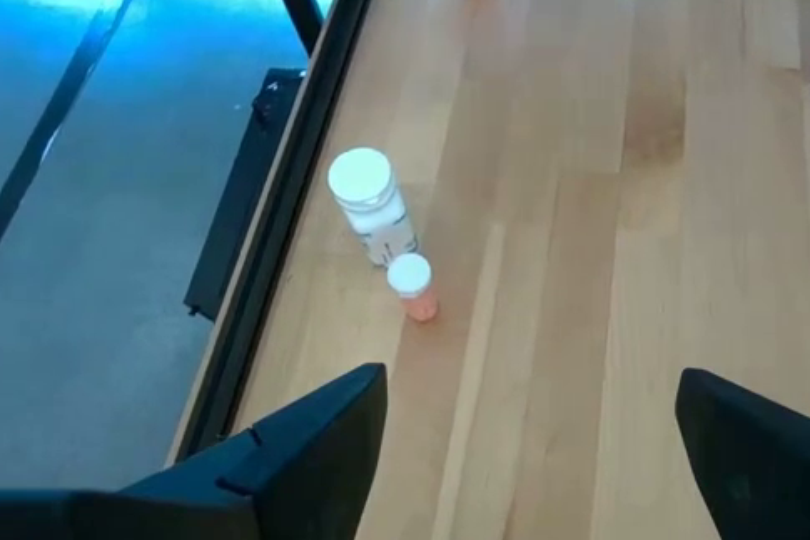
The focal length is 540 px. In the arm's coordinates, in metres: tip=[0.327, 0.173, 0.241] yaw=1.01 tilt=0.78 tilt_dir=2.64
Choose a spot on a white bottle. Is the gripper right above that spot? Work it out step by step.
White bottle: at (364, 186)
Going straight down, the gripper lands at: (529, 494)
Offset right in the image ~ -0.094 m
Offset up in the image ~ 0.170 m
Image right, in the arm's axes = (cos(yaw), sin(yaw)) = (cos(1.01), sin(1.01)) = (0.532, 0.847)
Image up, in the arm's axes = (-sin(yaw), cos(yaw)) = (-0.847, 0.532)
Move = offset right * image right + offset up * image up = -0.094 * (0.532, 0.847) + 0.170 * (-0.847, 0.532) = (-0.194, 0.011) m
Goal = tip + move = (0.327, 0.173) + (-0.194, 0.011) = (0.133, 0.184) m
Distance to move = sqrt((-0.194)**2 + 0.011**2) = 0.194 m
Lined up (within 0.02 m)? 0.194 >= 0.02, so no
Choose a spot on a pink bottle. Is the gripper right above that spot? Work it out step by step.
Pink bottle: at (408, 270)
Going straight down, the gripper lands at: (529, 494)
Offset right in the image ~ -0.069 m
Offset up in the image ~ 0.125 m
Image right, in the arm's axes = (cos(yaw), sin(yaw)) = (cos(1.01), sin(1.01)) = (0.532, 0.847)
Image up, in the arm's axes = (-sin(yaw), cos(yaw)) = (-0.847, 0.532)
Move = offset right * image right + offset up * image up = -0.069 * (0.532, 0.847) + 0.125 * (-0.847, 0.532) = (-0.143, 0.008) m
Goal = tip + move = (0.327, 0.173) + (-0.143, 0.008) = (0.184, 0.181) m
Distance to move = sqrt((-0.143)**2 + 0.008**2) = 0.143 m
Lined up (within 0.02 m)? 0.143 >= 0.02, so no
